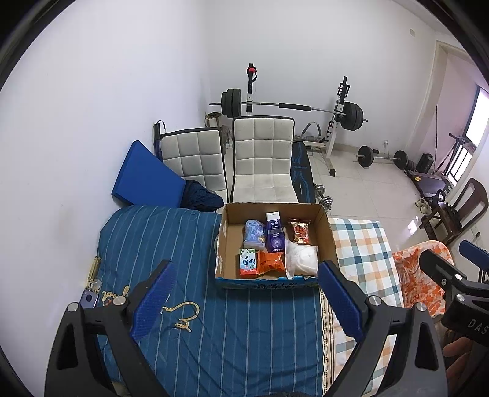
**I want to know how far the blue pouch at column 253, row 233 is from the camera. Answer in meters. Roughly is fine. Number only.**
0.61

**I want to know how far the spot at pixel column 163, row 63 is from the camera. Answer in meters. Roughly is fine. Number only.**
0.85

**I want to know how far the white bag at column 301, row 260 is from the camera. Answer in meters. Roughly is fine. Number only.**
0.52

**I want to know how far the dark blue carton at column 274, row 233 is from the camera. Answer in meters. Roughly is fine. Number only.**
0.61

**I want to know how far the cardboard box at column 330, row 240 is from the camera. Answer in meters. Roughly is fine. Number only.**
0.53

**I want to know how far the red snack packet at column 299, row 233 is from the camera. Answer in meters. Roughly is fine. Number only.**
0.62

